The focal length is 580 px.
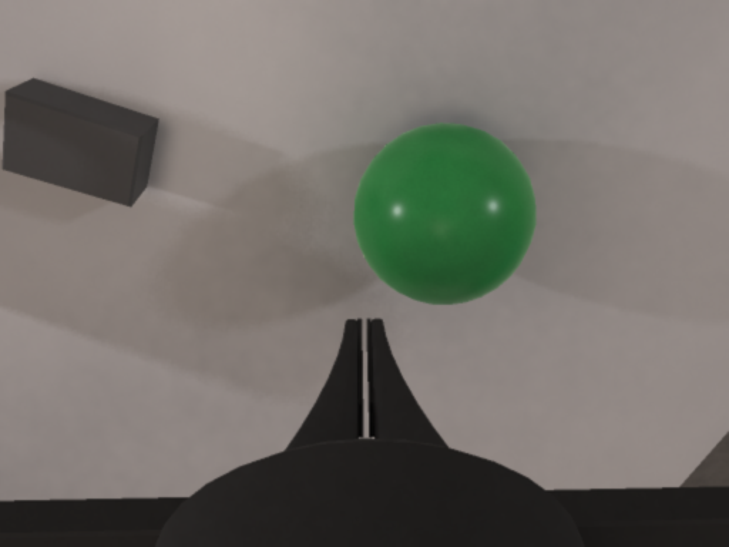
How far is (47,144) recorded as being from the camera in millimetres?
202

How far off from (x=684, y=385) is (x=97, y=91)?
0.304m

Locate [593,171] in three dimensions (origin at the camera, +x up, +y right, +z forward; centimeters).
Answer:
(4.2, 9.4, 23.6)

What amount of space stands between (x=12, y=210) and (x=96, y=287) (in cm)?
4.6

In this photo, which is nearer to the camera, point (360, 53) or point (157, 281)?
point (360, 53)

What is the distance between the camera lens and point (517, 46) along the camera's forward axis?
0.689 feet

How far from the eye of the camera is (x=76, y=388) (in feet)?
0.944

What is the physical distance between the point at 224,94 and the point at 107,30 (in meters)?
0.044

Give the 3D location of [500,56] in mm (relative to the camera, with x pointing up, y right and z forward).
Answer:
(80, 50, 212)

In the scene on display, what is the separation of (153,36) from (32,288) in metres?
0.128

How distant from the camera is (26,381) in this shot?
28.4cm

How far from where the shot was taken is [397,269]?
0.623 ft

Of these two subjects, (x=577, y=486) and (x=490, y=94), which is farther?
(x=577, y=486)

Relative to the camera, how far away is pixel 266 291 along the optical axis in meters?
0.261

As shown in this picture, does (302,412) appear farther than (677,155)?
Yes

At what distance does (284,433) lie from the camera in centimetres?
30.8

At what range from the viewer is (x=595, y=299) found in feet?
0.880
